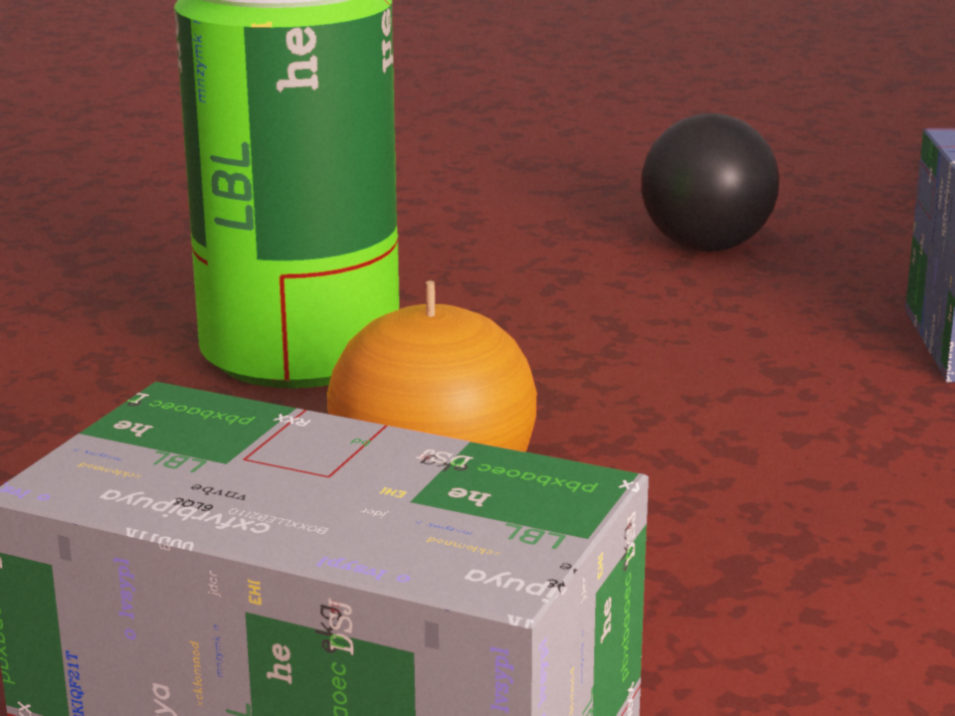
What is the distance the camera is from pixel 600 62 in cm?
103.1

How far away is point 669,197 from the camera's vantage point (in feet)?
2.314

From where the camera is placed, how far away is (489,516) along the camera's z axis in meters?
0.364

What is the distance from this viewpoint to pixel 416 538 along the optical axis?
355mm

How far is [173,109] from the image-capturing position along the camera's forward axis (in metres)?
0.939

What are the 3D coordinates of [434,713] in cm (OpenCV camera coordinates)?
(-0.8, 6.9, 34.3)

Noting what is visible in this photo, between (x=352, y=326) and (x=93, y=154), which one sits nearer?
(x=352, y=326)

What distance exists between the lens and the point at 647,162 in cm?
71.9

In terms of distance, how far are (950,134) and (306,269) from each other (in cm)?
23.8

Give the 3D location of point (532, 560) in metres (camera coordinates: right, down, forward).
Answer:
(0.011, 0.040, 0.347)

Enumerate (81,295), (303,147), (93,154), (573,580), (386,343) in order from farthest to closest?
(93,154) → (81,295) → (303,147) → (386,343) → (573,580)

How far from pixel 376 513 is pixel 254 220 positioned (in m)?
0.232

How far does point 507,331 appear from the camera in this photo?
25.70 inches

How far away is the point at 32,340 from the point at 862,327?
0.308 meters

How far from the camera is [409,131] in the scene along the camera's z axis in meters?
0.898

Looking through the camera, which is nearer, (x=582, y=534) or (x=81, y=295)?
(x=582, y=534)

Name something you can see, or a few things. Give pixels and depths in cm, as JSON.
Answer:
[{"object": "ball", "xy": [709, 182], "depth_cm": 69.7}]

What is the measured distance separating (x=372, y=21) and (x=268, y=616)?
0.884 feet
